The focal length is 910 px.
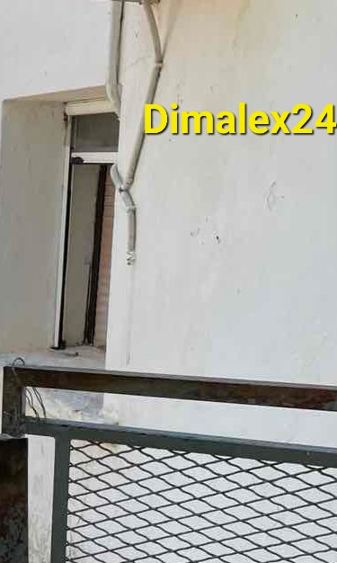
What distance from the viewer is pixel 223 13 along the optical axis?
3.09 meters

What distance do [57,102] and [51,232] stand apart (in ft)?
2.23

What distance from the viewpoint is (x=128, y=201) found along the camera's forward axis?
143 inches

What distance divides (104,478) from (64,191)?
1793mm

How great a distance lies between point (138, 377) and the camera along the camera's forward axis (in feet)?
5.07

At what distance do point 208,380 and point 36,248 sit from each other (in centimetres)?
354

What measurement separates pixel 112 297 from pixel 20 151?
1422mm

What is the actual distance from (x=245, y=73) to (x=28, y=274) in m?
2.31

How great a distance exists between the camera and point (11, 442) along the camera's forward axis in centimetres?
155

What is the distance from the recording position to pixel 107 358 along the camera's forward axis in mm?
3792

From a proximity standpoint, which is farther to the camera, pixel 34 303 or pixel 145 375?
pixel 34 303

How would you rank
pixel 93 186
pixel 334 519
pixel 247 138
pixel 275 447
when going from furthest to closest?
1. pixel 93 186
2. pixel 247 138
3. pixel 334 519
4. pixel 275 447

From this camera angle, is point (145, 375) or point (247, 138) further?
point (247, 138)

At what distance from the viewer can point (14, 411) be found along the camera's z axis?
158 centimetres

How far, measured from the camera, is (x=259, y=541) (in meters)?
2.81

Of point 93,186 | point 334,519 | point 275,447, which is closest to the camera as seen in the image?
point 275,447

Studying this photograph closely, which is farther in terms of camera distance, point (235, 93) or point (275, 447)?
point (235, 93)

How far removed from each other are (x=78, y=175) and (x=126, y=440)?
138 inches

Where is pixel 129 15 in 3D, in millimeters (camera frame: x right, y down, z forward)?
(-156, -1039, 3728)

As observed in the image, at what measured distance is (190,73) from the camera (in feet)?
10.7

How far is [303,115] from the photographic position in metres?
2.71

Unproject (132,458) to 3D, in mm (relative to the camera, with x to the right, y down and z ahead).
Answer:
(-142, 700, 3575)

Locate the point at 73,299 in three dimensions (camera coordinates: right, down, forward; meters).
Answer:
(-0.53, 0.10, 5.06)
